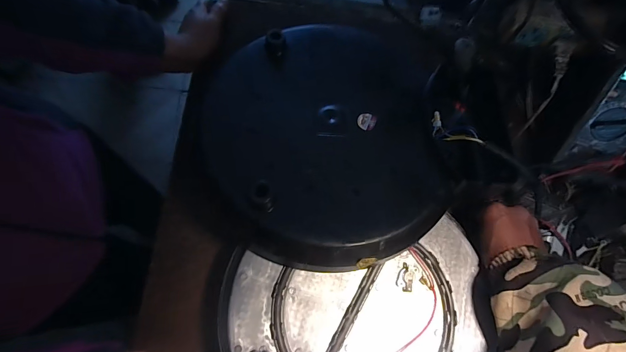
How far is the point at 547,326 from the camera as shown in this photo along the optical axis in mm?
307

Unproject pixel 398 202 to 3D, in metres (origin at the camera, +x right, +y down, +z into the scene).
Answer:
(0.093, 0.029, 0.369)

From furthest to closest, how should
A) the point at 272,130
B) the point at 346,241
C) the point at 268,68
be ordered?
the point at 268,68 → the point at 272,130 → the point at 346,241

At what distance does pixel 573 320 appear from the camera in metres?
0.296

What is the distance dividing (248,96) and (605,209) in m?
0.509

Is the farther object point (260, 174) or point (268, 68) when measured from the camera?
point (268, 68)

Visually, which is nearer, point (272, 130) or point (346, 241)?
point (346, 241)

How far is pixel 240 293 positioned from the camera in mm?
385

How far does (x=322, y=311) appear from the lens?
1.271ft

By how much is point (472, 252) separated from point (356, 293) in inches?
5.93

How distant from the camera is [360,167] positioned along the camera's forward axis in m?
0.384

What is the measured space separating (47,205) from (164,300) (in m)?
0.198

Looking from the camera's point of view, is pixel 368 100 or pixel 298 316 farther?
pixel 368 100

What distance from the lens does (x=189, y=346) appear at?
0.448 meters

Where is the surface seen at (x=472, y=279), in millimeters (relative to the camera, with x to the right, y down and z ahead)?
(189, 123, 403)

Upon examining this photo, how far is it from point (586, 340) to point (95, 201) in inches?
25.44

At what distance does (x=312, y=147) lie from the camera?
0.389 m

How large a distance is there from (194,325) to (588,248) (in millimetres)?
557

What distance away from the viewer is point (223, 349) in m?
0.388

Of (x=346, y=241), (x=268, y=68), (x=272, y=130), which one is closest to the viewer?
(x=346, y=241)

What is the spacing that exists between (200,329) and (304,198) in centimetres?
25.1

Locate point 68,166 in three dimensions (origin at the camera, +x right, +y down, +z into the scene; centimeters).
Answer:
(-34.8, -1.4, 48.4)

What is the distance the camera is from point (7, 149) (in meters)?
0.385
